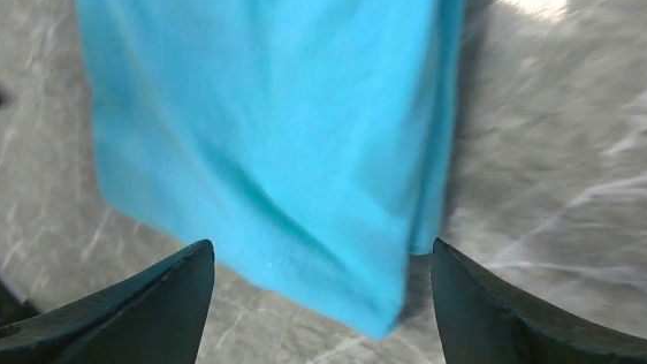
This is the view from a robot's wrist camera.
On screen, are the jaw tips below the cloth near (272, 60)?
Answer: Yes.
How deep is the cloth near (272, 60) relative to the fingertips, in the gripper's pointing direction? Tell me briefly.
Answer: I'd say 4.0 inches.
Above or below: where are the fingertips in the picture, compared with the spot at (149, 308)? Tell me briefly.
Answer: In the picture, the fingertips are above the spot at (149, 308).
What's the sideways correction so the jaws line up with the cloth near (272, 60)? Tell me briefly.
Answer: From here, 1.0 inches to the left.
